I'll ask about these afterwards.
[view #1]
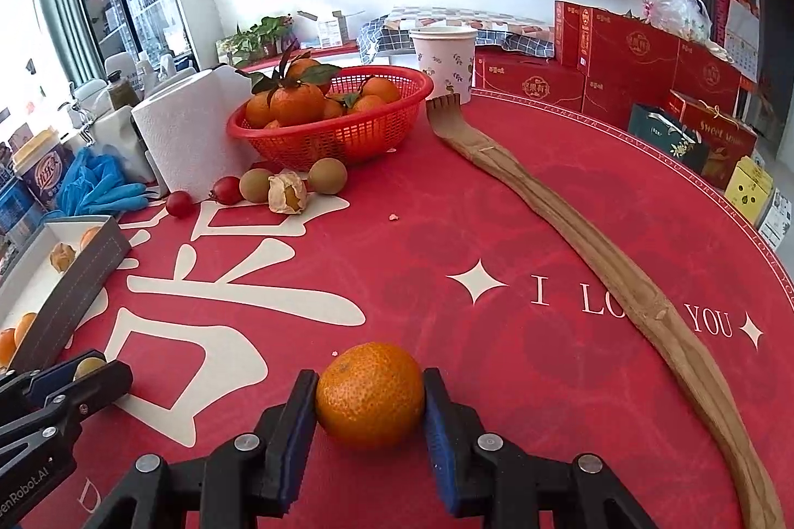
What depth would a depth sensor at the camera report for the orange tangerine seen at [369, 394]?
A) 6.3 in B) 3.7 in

B)

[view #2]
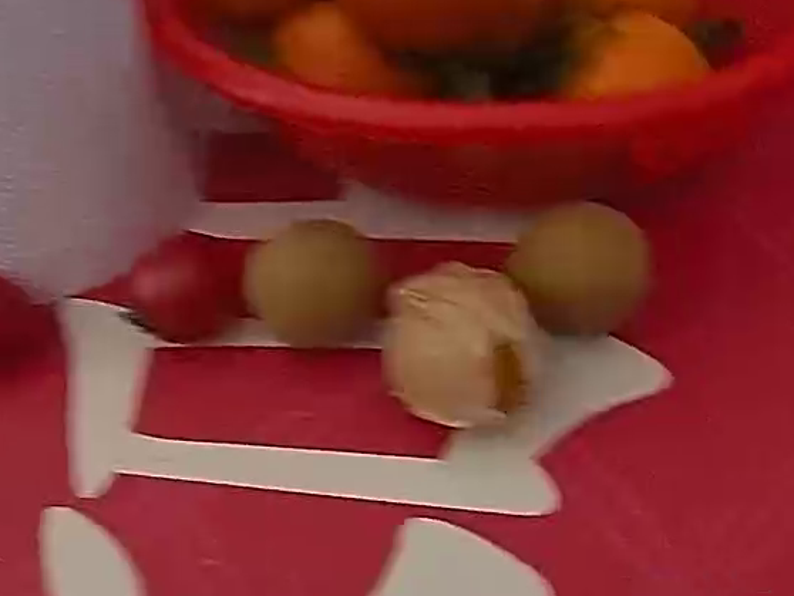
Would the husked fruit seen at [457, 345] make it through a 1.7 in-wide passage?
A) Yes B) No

A)

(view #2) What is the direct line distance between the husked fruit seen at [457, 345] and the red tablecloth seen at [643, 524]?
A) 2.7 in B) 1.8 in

B)

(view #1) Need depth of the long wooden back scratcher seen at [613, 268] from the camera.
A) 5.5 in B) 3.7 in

A)

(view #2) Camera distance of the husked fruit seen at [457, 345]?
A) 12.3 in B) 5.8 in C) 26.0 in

B)

